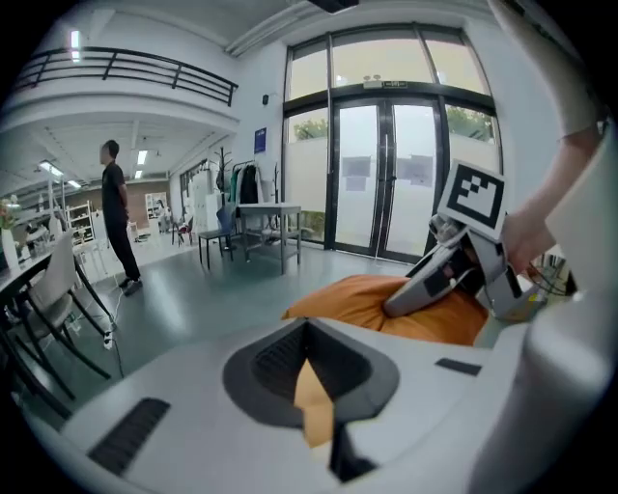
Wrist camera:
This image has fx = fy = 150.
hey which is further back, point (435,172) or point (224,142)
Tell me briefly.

My answer is point (224,142).

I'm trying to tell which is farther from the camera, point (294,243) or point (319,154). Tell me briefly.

Point (294,243), I'd say.

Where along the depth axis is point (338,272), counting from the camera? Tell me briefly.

Close to 1.77 m.

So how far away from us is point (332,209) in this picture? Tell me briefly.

I'd estimate 2.32 m.

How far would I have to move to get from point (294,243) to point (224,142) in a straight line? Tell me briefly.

They're about 2.97 m apart.

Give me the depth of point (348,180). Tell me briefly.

The camera is 2.11 m from point (348,180).

